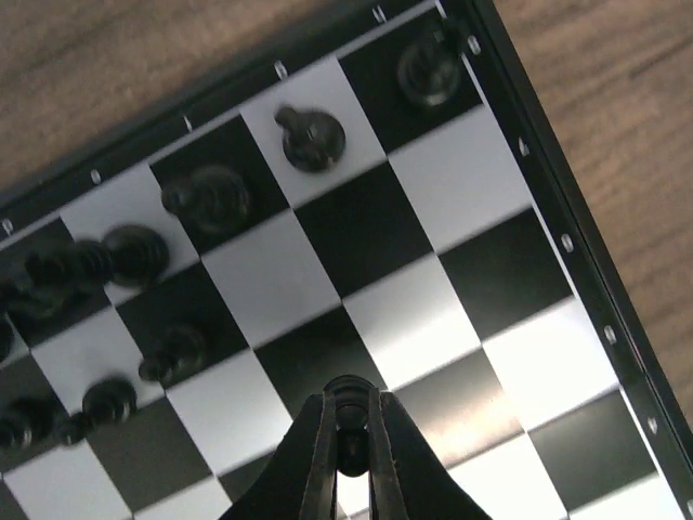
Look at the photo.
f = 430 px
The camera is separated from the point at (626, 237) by 14.1 cm.
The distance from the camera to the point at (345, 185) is 12.5 cm.
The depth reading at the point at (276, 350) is 13.1 cm.
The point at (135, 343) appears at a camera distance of 13.1 cm.
